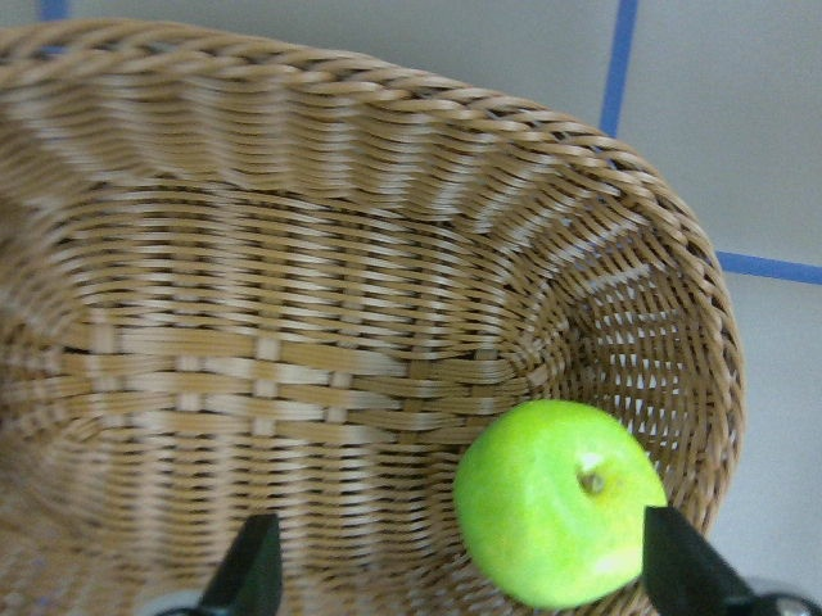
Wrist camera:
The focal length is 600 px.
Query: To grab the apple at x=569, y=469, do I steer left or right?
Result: Right
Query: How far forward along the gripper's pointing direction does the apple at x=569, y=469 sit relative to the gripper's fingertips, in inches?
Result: 2.8 in
